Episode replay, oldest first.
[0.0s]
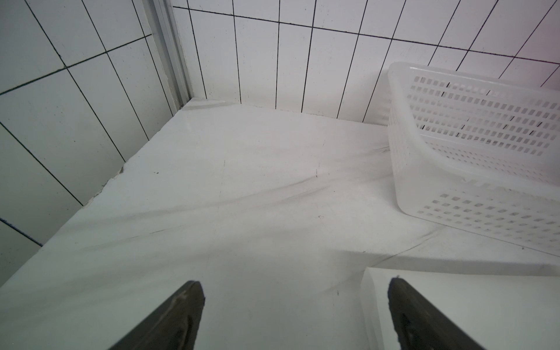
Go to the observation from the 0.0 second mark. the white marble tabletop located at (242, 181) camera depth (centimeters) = 25.6
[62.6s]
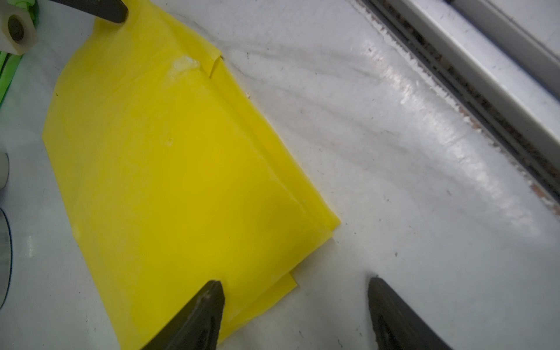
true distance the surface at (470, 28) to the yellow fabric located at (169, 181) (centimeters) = 17.1
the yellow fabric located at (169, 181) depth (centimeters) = 12.3
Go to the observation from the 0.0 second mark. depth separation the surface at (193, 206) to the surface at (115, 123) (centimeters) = 9.3
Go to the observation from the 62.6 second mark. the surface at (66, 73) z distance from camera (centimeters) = 18.4
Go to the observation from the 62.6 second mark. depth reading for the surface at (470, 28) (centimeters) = 8.5
